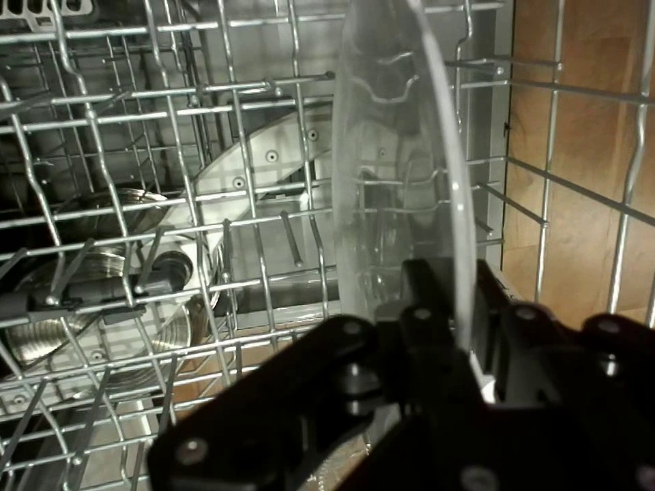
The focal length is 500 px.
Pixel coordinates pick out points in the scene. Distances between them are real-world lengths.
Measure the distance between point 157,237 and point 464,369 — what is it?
0.938ft

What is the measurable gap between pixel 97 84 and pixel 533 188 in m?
0.82

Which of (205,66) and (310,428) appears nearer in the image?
(310,428)

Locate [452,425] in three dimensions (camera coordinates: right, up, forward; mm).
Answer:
(20, -29, 80)

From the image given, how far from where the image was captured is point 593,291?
3.861 ft

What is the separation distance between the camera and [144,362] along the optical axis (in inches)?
14.37

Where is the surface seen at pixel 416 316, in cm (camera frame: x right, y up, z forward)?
(2.3, -1.8, 12.6)

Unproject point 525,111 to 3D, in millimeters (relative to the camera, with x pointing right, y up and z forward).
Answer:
(397, 270, 984)

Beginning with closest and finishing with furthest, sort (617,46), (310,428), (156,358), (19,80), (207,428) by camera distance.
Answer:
(207,428)
(310,428)
(156,358)
(19,80)
(617,46)

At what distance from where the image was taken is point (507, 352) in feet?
0.41

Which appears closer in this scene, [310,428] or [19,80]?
[310,428]

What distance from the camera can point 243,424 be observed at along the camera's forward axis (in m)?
0.09

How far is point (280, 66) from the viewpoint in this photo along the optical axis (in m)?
0.68

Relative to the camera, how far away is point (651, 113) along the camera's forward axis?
1.02 meters

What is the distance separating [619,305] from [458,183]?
1.29m

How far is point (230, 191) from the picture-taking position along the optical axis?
1.166 feet

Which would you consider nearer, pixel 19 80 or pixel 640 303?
pixel 19 80

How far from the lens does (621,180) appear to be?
1.07 meters

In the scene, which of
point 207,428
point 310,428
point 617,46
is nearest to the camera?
point 207,428

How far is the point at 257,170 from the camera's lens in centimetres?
37.3

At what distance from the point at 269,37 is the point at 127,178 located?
0.928 ft

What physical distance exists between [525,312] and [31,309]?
31.4 centimetres

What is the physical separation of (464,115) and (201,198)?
0.51 meters
